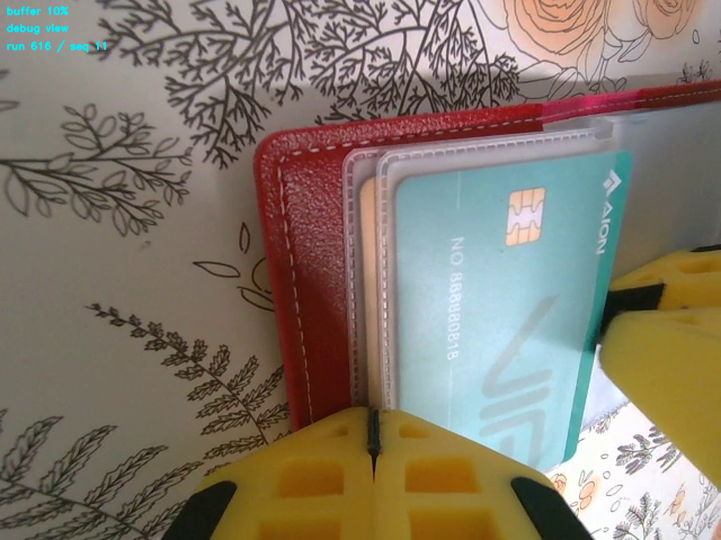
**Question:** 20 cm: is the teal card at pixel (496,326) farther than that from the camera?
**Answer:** Nope

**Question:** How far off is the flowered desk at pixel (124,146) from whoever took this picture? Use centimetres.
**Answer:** 6 cm

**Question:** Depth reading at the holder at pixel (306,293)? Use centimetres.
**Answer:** 8 cm

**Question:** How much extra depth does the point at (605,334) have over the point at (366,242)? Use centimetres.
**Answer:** 3 cm

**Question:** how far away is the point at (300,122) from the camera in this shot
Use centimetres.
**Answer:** 7 cm

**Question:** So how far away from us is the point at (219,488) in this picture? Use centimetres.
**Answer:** 6 cm

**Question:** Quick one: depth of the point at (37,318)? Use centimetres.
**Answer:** 6 cm

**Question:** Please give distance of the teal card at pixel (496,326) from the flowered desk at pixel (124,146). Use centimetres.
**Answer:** 8 cm

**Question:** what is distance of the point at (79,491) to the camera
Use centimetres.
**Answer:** 7 cm

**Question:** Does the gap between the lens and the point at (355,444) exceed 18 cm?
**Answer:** Nope

